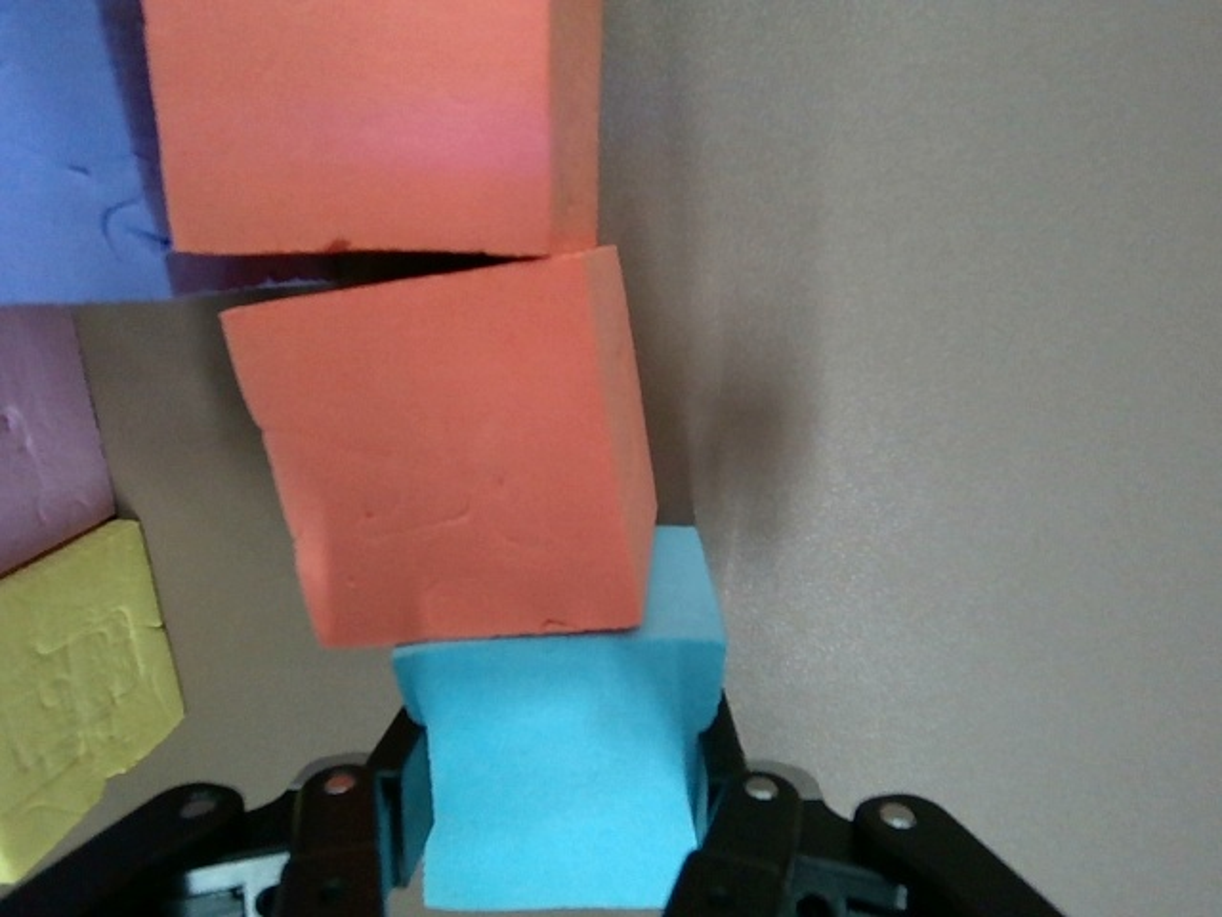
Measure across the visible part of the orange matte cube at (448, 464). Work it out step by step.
Physical span: about 5.9 cm
Edge pixels: (419, 279), (476, 637)
Apparent span = sqrt((476 - 419)^2 + (637 - 279)^2) = 363 px
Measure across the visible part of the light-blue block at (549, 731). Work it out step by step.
Physical span: about 5.4 cm
Edge pixels: (430, 747), (715, 709)
Apparent span = sqrt((715 - 430)^2 + (747 - 709)^2) = 288 px
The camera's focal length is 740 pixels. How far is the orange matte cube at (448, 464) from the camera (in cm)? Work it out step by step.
Distance = focal length * physical span / apparent span = 740 * 5.9 / 363 = 12.0 cm
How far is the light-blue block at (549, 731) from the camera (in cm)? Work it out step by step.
Distance = focal length * physical span / apparent span = 740 * 5.4 / 288 = 13.9 cm
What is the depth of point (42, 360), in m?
0.171
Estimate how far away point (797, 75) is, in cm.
14.9
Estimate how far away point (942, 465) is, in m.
0.169
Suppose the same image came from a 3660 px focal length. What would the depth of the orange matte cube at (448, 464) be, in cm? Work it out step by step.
Distance = focal length * physical span / apparent span = 3660 * 5.9 / 363 = 59.5 cm
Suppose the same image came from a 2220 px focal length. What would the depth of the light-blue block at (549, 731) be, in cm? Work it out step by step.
Distance = focal length * physical span / apparent span = 2220 * 5.4 / 288 = 41.6 cm
